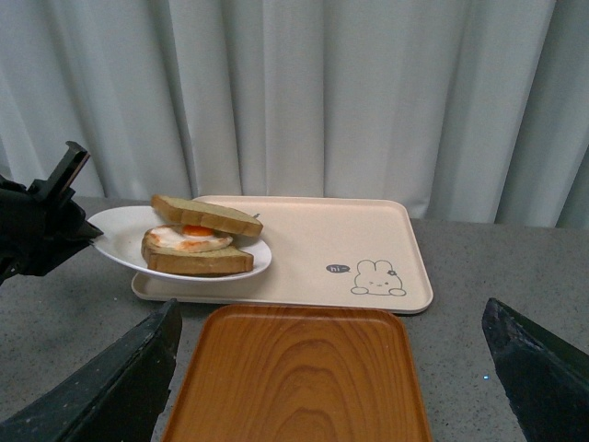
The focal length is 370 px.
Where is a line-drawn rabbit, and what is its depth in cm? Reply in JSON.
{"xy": [377, 278], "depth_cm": 48.5}
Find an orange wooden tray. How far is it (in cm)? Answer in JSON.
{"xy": [277, 372], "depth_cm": 36.5}
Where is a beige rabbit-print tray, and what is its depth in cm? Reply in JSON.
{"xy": [342, 252], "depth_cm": 53.4}
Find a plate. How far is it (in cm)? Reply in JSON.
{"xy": [123, 225], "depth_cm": 46.5}
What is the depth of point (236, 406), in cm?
33.6
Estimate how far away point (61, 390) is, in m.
0.068
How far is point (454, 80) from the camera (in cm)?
53.3
